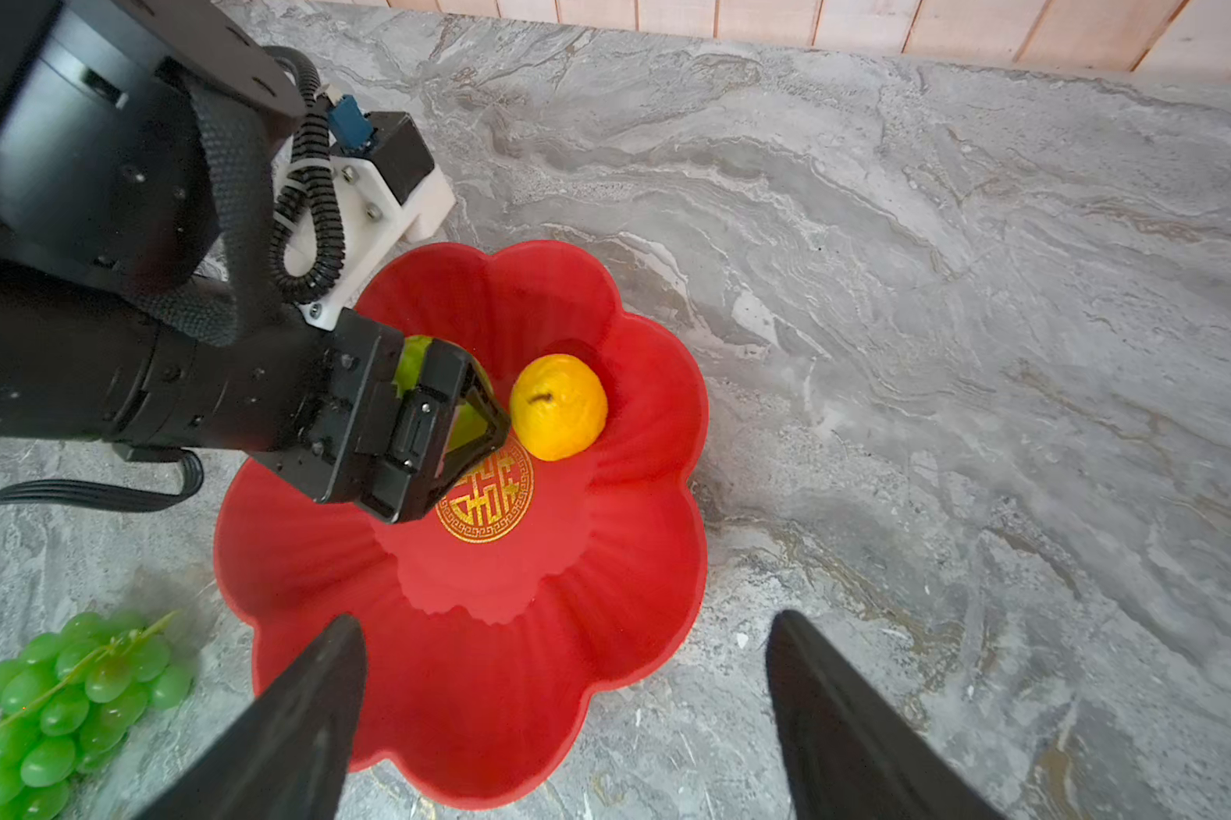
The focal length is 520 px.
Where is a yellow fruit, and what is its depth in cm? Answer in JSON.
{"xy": [558, 399], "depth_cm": 25.9}
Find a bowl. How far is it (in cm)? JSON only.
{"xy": [521, 603], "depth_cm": 27.0}
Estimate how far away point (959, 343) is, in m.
0.280
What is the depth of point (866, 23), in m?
0.390
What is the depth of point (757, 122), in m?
0.370
